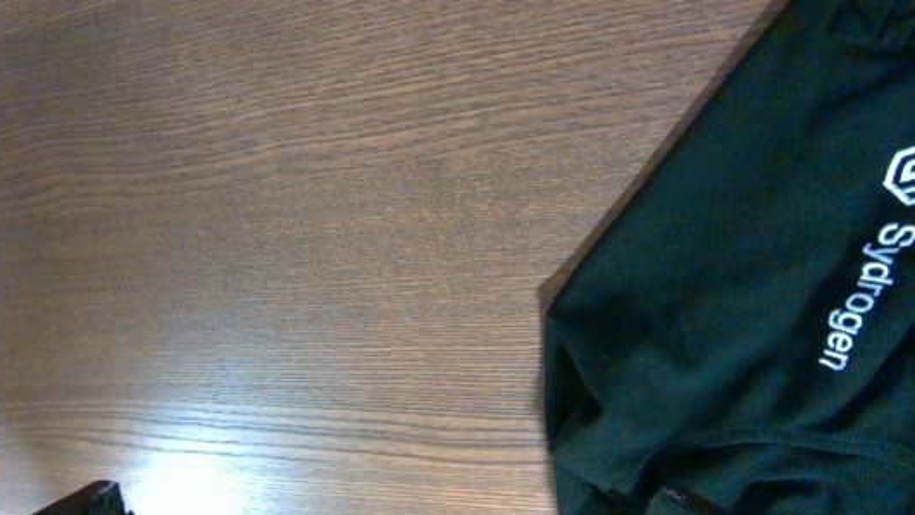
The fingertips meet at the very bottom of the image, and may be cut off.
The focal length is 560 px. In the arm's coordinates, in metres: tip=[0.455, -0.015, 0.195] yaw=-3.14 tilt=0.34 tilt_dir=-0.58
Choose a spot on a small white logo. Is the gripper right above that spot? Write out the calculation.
Small white logo: pixel (914, 179)
Where the gripper would land: (500, 285)
Gap right in the picture ~ 0.156 m
Gap up in the picture ~ 0.054 m
Picture right, in the arm's axes = (cos(yaw), sin(yaw)) = (cos(-3.14), sin(-3.14)) = (-1.000, -0.002)
Picture up, in the arm's axes = (-sin(yaw), cos(yaw)) = (0.002, -1.000)
Move = gap right * picture right + gap up * picture up = 0.156 * (-1.000, -0.002) + 0.054 * (0.002, -1.000) = (-0.156, -0.054) m
New position = tip + move = (0.455, -0.015) + (-0.156, -0.054) = (0.299, -0.069) m
Distance to move = sqrt((-0.156)**2 + (-0.054)**2) = 0.165 m
Lined up (within 0.02 m)? 0.165 >= 0.02, so no
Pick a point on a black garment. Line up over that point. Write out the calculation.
Black garment: pixel (745, 326)
Where the gripper would land: (500, 285)
Gap right in the picture ~ 0.108 m
Gap up in the picture ~ -0.010 m
Picture right, in the arm's axes = (cos(yaw), sin(yaw)) = (cos(-3.14), sin(-3.14)) = (-1.000, -0.002)
Picture up, in the arm's axes = (-sin(yaw), cos(yaw)) = (0.002, -1.000)
Move = gap right * picture right + gap up * picture up = 0.108 * (-1.000, -0.002) + (-0.010) * (0.002, -1.000) = (-0.108, 0.010) m
New position = tip + move = (0.455, -0.015) + (-0.108, 0.010) = (0.347, -0.005) m
Distance to move = sqrt((-0.108)**2 + 0.010**2) = 0.108 m
Lined up to begin with (within 0.02 m)? 0.108 >= 0.02, so no
